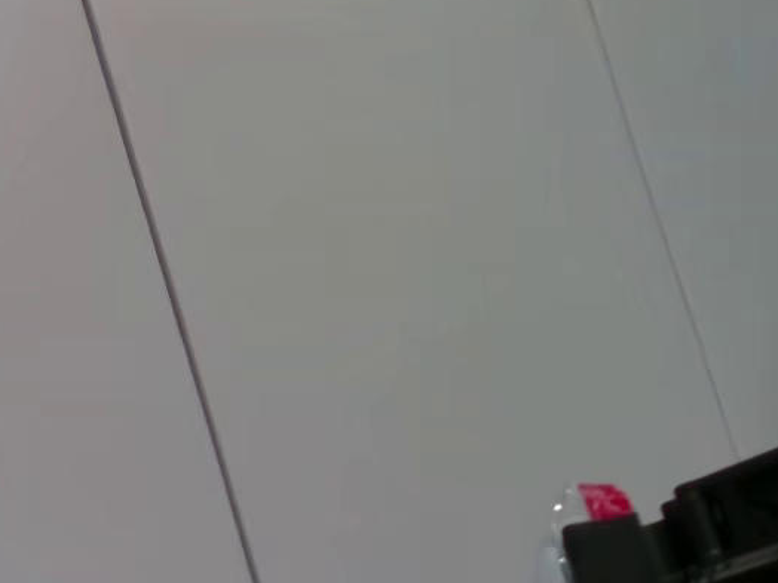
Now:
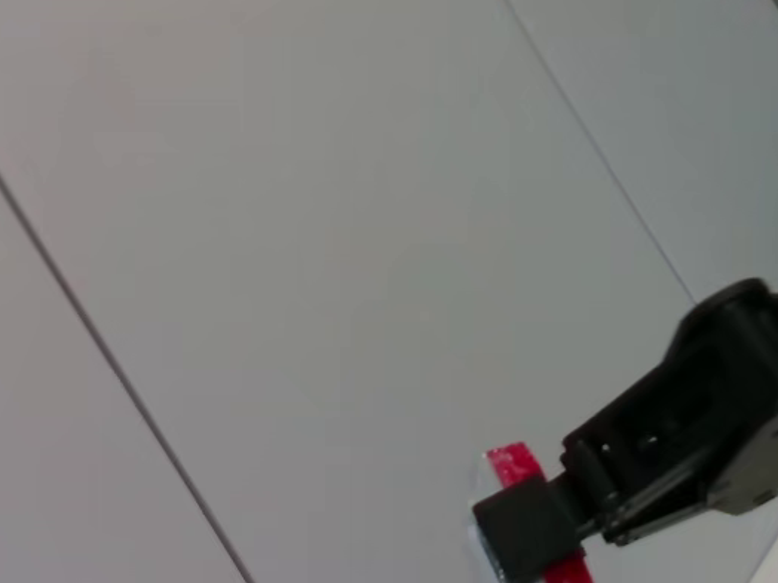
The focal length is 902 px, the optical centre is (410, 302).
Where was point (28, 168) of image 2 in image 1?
[157, 111]
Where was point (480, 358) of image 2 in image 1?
[517, 412]
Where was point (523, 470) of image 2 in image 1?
[616, 509]
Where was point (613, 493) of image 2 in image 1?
[716, 549]
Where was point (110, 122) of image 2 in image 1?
[241, 90]
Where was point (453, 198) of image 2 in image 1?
[530, 252]
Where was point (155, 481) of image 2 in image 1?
[190, 438]
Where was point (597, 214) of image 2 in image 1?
[659, 307]
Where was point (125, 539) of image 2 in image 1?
[149, 485]
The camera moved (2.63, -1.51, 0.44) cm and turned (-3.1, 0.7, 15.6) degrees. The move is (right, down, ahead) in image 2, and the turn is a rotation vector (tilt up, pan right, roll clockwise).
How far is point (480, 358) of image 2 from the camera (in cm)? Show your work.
In image 1: (517, 412)
Lens distortion: small
Without the rotation = (517, 412) rotated by (3.1, -0.7, -15.6) degrees = (524, 332)
Parallax in x = 524 - 480 = 44 px
Pixels from centre = 524 - 410 = 114 px
Depth = (focal length * move right - pixels from centre * move ahead) / parallax = (902 * 2.63 - 114 * 0.44) / 44 = (2372.26 - 50.16) / 44 = 2322.1 / 44 = 52.8 cm
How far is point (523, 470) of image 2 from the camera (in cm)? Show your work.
In image 1: (616, 509)
Lens distortion: small
Without the rotation = (616, 509) rotated by (3.1, -0.7, -15.6) degrees = (644, 398)
Parallax in x = 644 - 523 = 121 px
Pixels from centre = 644 - 410 = 234 px
Depth = (focal length * move right - pixels from centre * move ahead) / parallax = (902 * 2.63 - 234 * 0.44) / 121 = (2372.26 - 102.96) / 121 = 2269.3 / 121 = 18.8 cm
